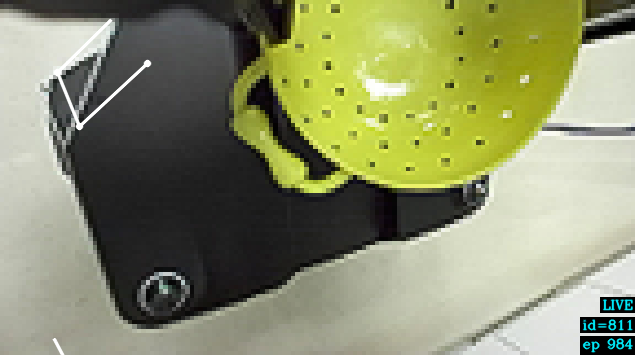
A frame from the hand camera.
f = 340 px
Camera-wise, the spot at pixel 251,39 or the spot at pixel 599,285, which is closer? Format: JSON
{"estimate": "spot at pixel 251,39"}
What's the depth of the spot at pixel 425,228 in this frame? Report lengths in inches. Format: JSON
{"estimate_in": 24.2}
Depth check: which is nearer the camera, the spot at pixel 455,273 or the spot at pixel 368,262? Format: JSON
{"estimate": "spot at pixel 368,262"}
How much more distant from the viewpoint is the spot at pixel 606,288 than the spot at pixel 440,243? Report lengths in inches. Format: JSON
{"estimate_in": 7.1}
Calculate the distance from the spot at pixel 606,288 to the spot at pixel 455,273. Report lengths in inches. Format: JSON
{"estimate_in": 23.7}
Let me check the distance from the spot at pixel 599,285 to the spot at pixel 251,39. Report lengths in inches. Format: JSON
{"estimate_in": 56.4}
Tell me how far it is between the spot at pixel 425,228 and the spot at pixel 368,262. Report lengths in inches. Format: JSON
{"estimate_in": 12.3}
